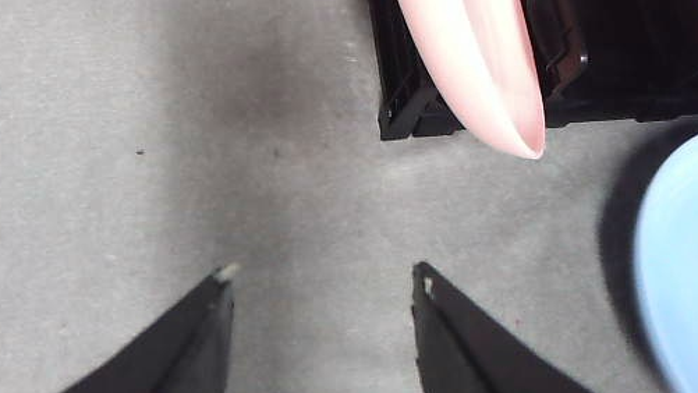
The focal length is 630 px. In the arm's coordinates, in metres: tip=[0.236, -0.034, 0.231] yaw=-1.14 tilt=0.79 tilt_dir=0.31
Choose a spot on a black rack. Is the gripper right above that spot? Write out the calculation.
Black rack: at (624, 42)
Where the gripper would land: (277, 367)
Offset right in the image ≈ 0.205 m
Offset up in the image ≈ 0.182 m
Image right, in the arm's axes = (cos(yaw), sin(yaw)) = (cos(-1.14), sin(-1.14)) = (0.418, -0.909)
Image up, in the arm's axes = (-sin(yaw), cos(yaw)) = (0.909, 0.418)
Move = offset right × image right + offset up × image up = 0.205 × (0.418, -0.909) + 0.182 × (0.909, 0.418) = (0.251, -0.110) m
Target = tip + move = (0.236, -0.034) + (0.251, -0.110) = (0.487, -0.144) m
Distance to move = √(0.251² + (-0.110)²) = 0.274 m
Lined up (within 0.02 m)? 0.274 ≥ 0.02, so no
